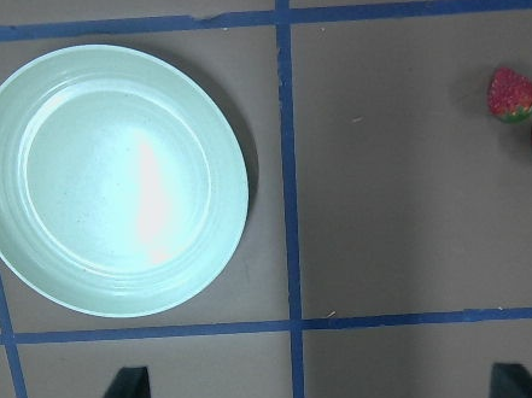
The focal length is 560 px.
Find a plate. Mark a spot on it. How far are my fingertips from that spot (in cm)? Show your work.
Where the fingertips would meet: at (319, 376), depth ~ 15.9 cm
Plate: at (109, 180), depth ~ 42.1 cm
Forward = object depth - fingertip depth = 42.1 - 15.9 = 26.2 cm
Right of the fingertips ~ -13.8 cm
Down from the fingertips ~ -8.3 cm
Straight-line distance = sqrt(forward**2 + right**2 + down**2) = sqrt(26.2**2 + (-13.8)**2 + (-8.3)**2) = 30.8 cm
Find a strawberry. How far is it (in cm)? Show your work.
Location: (512, 97)
Opposite edges: (500, 118), (521, 76)
Apparent size = sqrt((521 - 500)**2 + (118 - 76)**2) = 47 px
Real size ~ 3.1 cm
Depth = focal length * real size / apparent size = 560 * 3.1 / 47 = 36.9 cm
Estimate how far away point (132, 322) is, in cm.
46.5
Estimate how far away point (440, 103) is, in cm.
40.8
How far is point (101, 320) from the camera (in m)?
0.464
